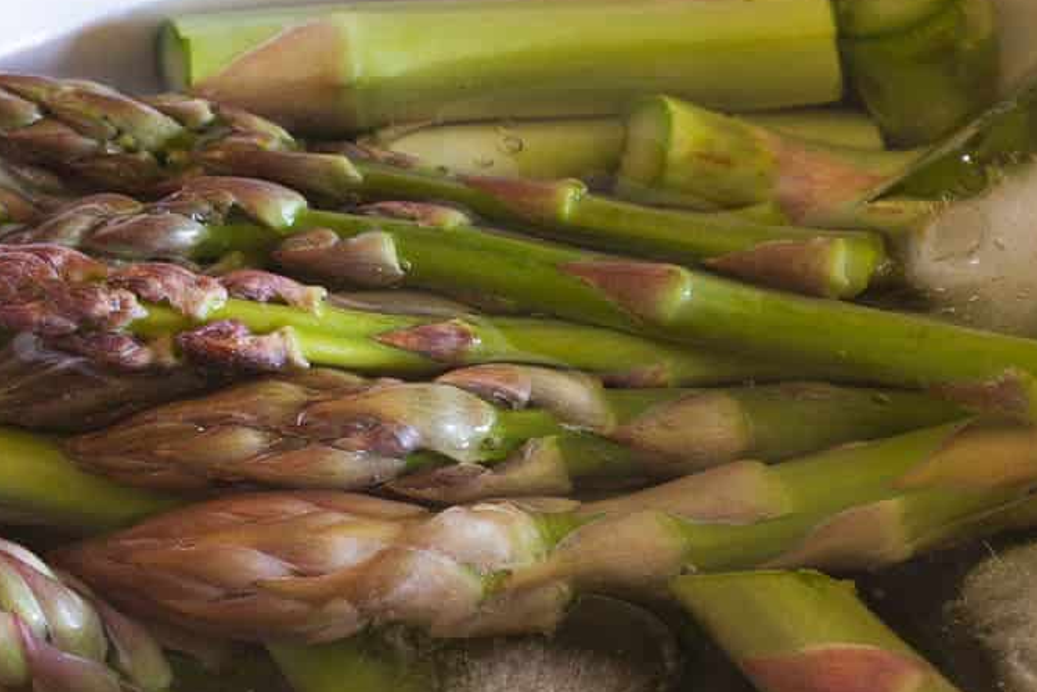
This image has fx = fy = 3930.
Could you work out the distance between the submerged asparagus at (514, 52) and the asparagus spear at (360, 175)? The distance is about 2.1cm.
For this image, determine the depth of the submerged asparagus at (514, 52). It's 35.9cm away.
